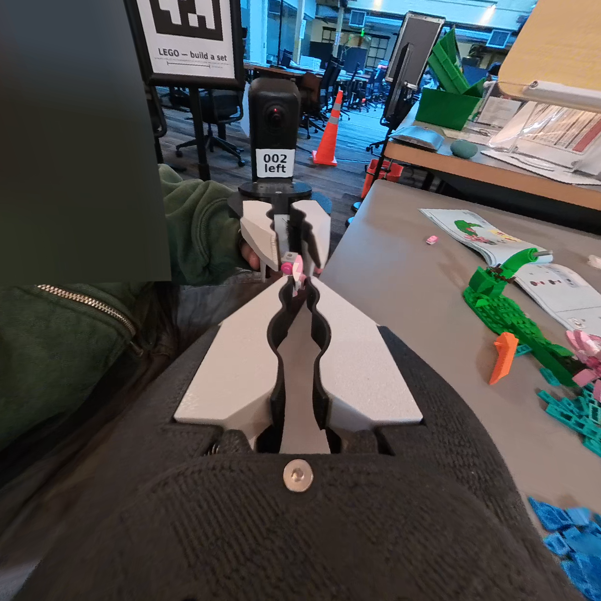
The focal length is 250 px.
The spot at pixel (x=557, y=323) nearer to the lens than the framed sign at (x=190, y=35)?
Yes
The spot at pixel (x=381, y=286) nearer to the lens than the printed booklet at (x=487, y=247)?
Yes
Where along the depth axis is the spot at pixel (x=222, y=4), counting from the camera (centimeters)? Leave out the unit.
56.9
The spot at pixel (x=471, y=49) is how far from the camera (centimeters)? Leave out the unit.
499.6
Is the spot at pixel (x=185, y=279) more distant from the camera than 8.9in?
Yes
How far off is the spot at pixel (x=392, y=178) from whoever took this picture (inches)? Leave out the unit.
94.4
